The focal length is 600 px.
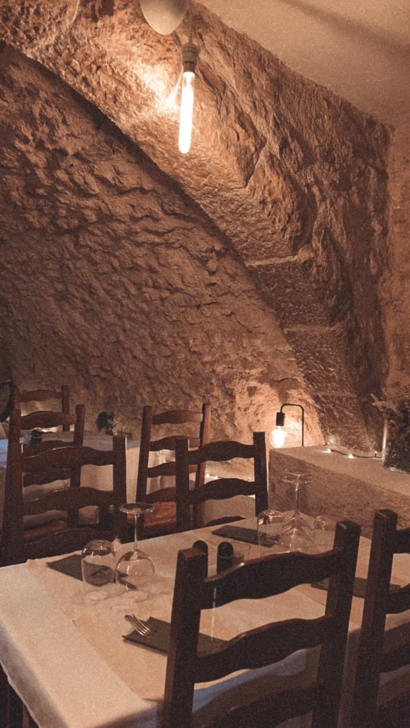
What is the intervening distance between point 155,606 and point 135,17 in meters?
1.93

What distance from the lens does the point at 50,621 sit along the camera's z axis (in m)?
1.30

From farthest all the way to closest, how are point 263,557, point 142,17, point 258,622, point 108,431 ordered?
point 108,431 > point 142,17 > point 258,622 > point 263,557

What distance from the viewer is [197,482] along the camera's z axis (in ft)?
10.1

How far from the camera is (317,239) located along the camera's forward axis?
268 centimetres

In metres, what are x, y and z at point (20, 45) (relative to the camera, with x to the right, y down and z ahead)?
(-0.67, -1.16, 2.18)

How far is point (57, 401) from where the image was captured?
5.51 m

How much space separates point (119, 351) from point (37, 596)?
314 centimetres

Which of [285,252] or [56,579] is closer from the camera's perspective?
[56,579]

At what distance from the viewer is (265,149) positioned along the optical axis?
2.51 metres

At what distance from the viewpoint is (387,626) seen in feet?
4.58

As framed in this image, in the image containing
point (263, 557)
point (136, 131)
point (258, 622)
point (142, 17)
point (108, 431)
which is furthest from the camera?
point (108, 431)

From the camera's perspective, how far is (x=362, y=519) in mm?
2422

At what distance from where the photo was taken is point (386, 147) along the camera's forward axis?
293 centimetres

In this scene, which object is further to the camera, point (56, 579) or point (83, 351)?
point (83, 351)

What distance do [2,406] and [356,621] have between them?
494 cm

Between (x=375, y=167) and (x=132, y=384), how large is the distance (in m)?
2.42

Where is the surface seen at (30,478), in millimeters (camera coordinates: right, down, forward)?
(-607, 397, 2084)

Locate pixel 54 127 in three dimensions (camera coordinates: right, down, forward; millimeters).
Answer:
(-770, -1210, 3072)

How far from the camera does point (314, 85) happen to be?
2.63 metres

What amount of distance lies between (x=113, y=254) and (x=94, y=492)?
2.15 m

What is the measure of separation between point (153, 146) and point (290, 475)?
1527 mm
